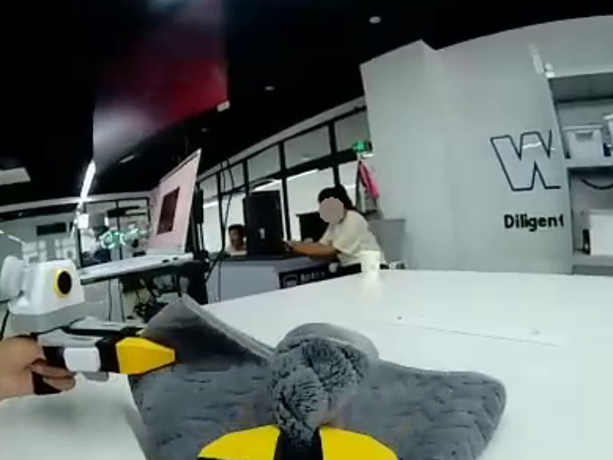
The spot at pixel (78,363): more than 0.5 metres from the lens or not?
no
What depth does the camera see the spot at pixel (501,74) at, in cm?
223.7 centimetres
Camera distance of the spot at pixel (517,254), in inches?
89.4 inches
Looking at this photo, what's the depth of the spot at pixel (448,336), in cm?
40.9 centimetres
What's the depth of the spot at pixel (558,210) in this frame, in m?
2.007 metres
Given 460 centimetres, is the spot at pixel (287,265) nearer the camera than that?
yes
